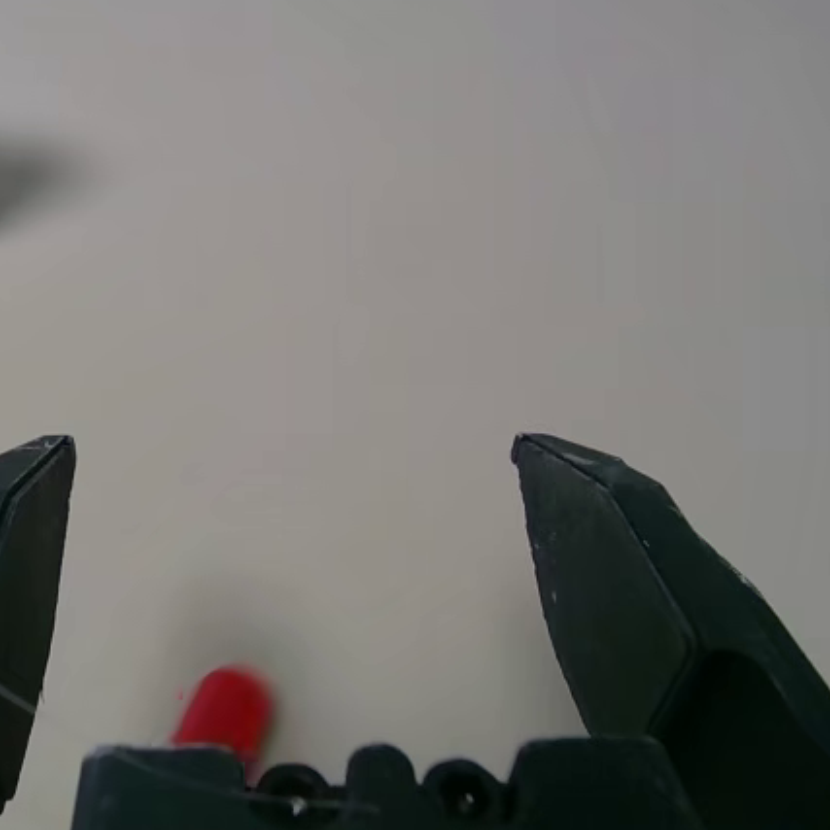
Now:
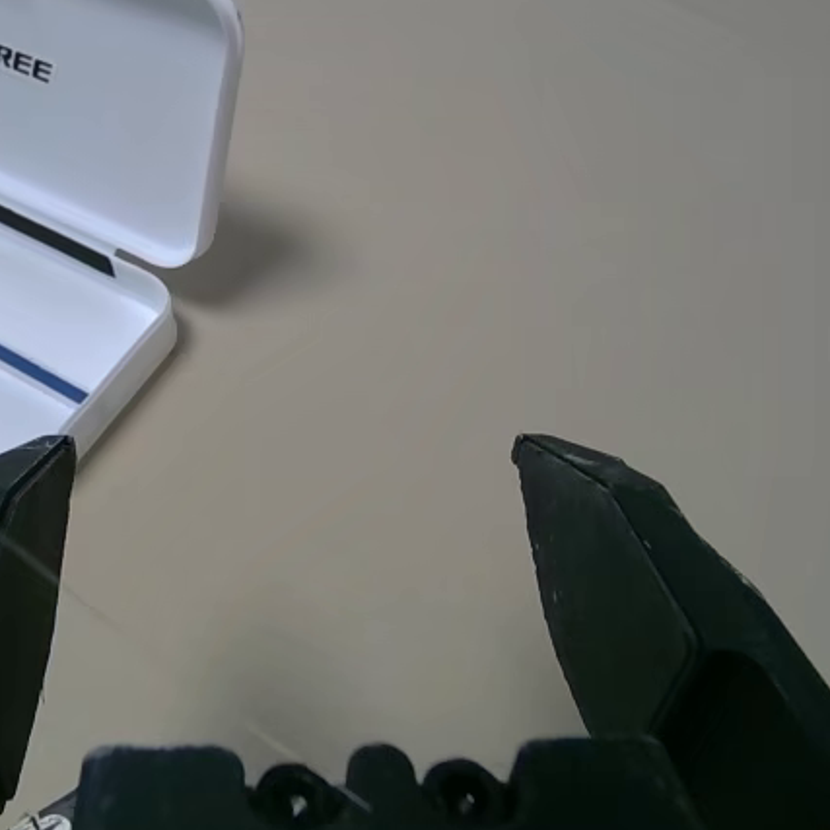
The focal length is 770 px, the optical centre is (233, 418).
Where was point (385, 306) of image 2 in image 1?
[137, 202]
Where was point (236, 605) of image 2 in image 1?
hidden
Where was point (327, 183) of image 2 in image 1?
[68, 107]
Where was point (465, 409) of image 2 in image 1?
[224, 275]
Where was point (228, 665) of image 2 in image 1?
hidden
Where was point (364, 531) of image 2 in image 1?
[137, 398]
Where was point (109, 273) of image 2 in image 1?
out of view
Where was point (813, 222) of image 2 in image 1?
[517, 77]
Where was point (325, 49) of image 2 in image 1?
out of view
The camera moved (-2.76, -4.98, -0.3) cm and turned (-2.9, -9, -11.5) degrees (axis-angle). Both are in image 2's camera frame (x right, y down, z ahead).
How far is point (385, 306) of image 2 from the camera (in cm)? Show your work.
Match in image 1: (137, 202)
Lens distortion: small
Corrected for the turn = (137, 202) rotated by (2.9, 9, 11.5) degrees = (307, 157)
Parallax in y = 157 - 306 = -149 px
Pixels from centre = 157 - 418 = -261 px
Depth = (focal length * move down - pixels from centre * move ahead) / parallax = (770 * (-4.98) - (-261) * (-0.3)) / (-149) = (-3834.6 - 78.3) / (-149) = -3912.9 / (-149) = 26.3 cm
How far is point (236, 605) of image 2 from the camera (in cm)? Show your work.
Match in image 1: hidden, so can't triangulate
Depth ≈ 20.5 cm
